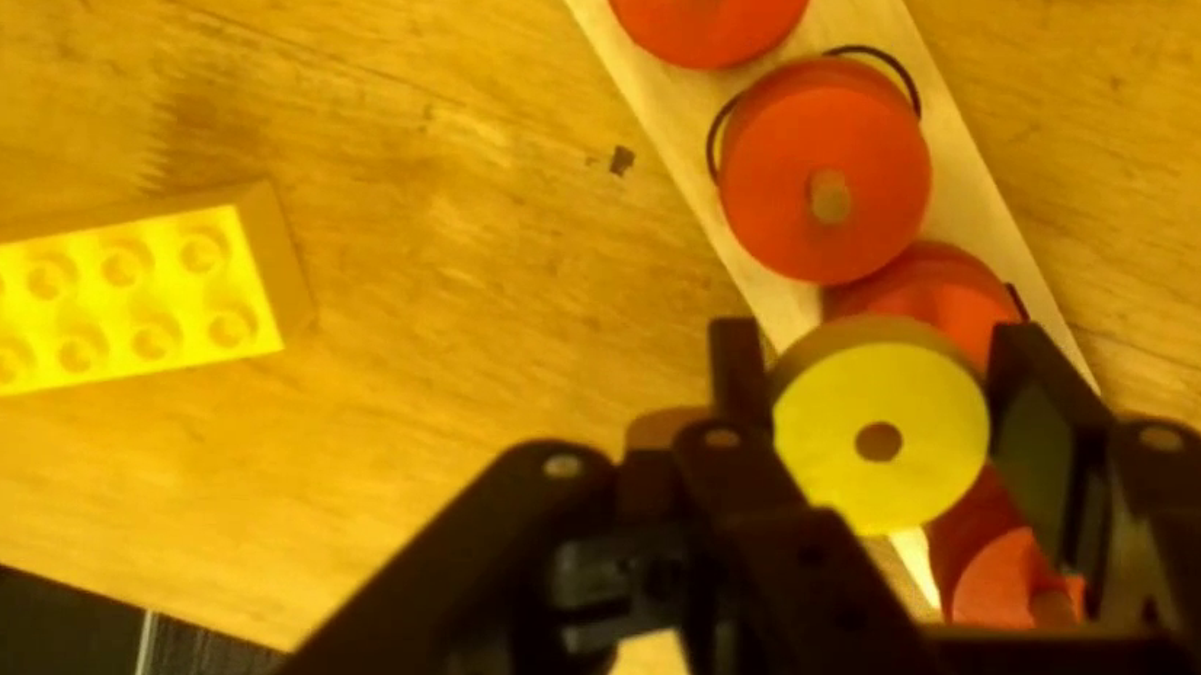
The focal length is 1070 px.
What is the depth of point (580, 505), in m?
0.113
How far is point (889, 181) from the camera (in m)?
0.183
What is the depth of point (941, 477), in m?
0.164
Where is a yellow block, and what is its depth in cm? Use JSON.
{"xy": [162, 290], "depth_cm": 21.0}
